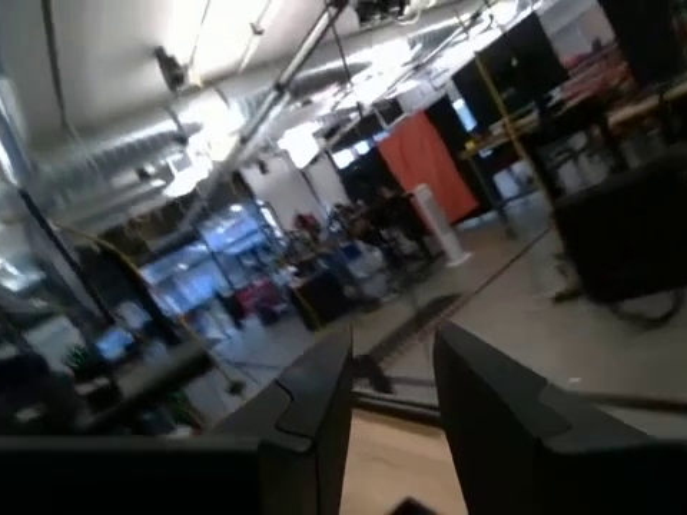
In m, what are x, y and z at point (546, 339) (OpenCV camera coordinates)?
(1.070, 0.434, 2.425)

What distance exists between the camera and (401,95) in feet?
15.566

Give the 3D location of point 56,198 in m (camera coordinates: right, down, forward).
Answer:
(-2.109, -0.437, 3.451)

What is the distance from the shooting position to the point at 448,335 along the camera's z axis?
9.6 cm

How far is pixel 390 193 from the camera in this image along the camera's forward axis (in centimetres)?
463.4

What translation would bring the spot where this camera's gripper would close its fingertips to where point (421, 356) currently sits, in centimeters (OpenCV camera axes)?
(49.4, 62.6, 290.3)

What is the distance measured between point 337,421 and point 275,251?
4.884 m

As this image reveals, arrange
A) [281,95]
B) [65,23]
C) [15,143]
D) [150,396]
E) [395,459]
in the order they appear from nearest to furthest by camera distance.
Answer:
1. [395,459]
2. [150,396]
3. [65,23]
4. [15,143]
5. [281,95]

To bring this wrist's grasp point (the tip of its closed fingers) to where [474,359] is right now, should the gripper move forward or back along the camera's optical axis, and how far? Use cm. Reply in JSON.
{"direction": "back", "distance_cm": 2.6}

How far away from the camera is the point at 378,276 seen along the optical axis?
4.759 metres

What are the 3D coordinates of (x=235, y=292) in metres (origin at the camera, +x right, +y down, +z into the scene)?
(-1.101, 0.358, 4.793)

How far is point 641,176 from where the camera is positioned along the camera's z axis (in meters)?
2.098

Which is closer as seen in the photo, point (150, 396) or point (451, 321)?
point (150, 396)

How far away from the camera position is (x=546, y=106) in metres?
2.593

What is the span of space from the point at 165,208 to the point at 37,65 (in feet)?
6.531

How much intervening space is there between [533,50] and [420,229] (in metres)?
2.367

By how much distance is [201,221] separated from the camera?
4750mm

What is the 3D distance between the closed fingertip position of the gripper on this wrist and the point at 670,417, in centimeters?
185.7

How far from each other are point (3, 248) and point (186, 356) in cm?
275.5

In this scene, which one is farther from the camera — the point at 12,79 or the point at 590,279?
the point at 12,79

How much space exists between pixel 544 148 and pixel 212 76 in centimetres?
270.6

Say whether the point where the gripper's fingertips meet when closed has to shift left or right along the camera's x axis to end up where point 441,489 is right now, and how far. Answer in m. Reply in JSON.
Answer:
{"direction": "right", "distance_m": 0.077}

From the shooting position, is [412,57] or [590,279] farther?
[412,57]

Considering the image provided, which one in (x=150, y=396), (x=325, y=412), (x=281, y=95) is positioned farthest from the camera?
(x=281, y=95)

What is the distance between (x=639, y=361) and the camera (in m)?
1.861

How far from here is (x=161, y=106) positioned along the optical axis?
3877mm

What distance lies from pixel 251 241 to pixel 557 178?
3.037 meters
